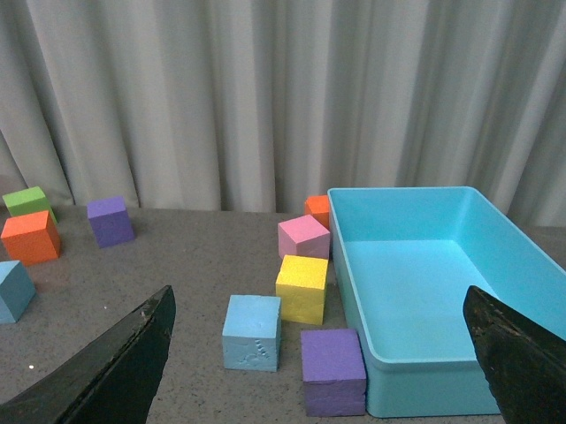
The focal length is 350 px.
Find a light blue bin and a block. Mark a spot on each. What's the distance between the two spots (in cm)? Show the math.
Light blue bin: pixel (411, 247), depth ≈ 60.2 cm
Block: pixel (252, 324), depth ≈ 38.4 cm
Difference in the image plane ≈ 26.1 cm
Depth difference = 60.2 − 38.4 = 21.8 cm
Total distance = √(difference in the image plane² + depth difference²) = √(26.1² + 21.8²) = 34.0 cm
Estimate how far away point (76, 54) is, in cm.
55.3
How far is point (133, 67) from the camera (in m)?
0.594
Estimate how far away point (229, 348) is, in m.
0.382
